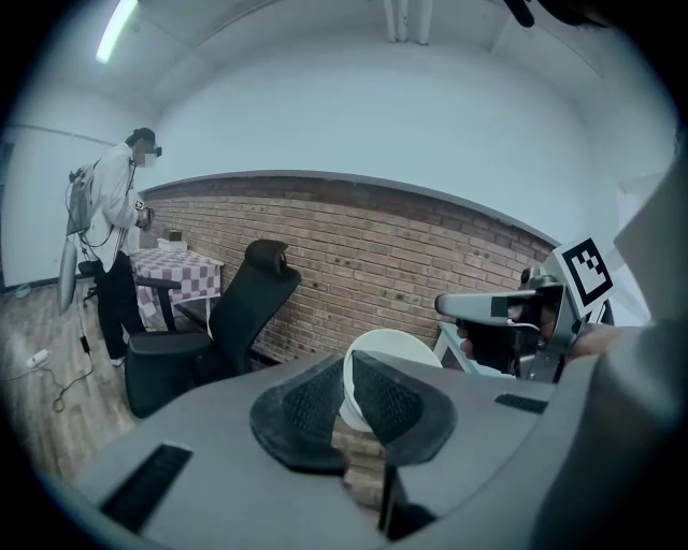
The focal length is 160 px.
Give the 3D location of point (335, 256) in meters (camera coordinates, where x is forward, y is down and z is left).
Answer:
(0.949, -0.099, 0.055)

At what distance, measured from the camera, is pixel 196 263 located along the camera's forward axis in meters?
0.935

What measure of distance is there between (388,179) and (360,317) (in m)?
0.777

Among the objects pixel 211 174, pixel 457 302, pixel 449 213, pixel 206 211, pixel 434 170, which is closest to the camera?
pixel 457 302

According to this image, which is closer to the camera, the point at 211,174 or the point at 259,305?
the point at 259,305

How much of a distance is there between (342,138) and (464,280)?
1054 millimetres

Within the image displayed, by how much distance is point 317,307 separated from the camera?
1.010 m

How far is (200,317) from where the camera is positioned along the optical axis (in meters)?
1.278

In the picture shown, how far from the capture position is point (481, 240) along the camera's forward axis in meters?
0.771

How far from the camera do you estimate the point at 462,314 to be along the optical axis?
0.467 feet

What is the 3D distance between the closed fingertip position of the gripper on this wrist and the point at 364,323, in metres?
0.898

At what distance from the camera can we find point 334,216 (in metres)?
0.922

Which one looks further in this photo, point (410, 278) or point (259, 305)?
point (410, 278)

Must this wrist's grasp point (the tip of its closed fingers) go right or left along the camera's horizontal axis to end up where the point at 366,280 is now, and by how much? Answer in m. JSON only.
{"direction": "right", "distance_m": 0.112}

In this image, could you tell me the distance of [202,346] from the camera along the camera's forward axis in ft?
2.151

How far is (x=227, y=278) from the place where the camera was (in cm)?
114.4

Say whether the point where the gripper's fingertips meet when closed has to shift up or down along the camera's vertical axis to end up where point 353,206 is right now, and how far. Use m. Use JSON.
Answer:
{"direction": "up", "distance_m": 0.436}

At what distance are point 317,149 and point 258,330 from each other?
3.157ft

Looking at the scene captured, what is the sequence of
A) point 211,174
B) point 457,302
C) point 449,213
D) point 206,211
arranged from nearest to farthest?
point 457,302 < point 449,213 < point 211,174 < point 206,211

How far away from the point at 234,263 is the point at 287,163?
82.1cm

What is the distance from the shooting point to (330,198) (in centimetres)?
91.3

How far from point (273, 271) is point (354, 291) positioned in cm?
46.5

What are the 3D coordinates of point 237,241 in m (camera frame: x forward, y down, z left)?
(1.083, -0.241, 0.816)

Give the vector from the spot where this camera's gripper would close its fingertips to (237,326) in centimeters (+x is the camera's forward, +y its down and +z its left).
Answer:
(57.3, 20.4, 53.2)

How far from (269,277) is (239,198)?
0.771 meters

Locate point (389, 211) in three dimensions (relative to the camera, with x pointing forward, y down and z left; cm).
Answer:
(85.8, -34.7, -24.8)

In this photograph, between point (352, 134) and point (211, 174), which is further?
point (211, 174)
